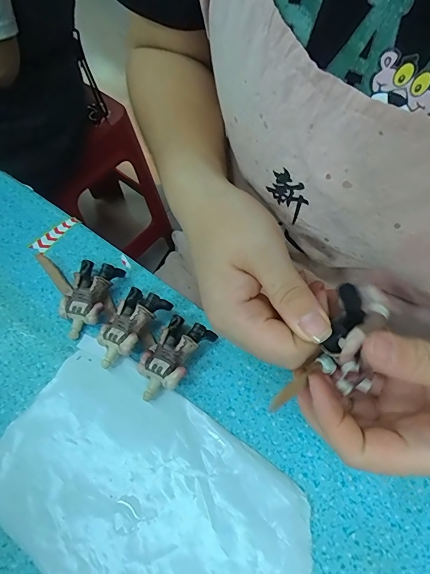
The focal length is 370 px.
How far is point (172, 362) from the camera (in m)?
0.243
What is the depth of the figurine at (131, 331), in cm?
26.5
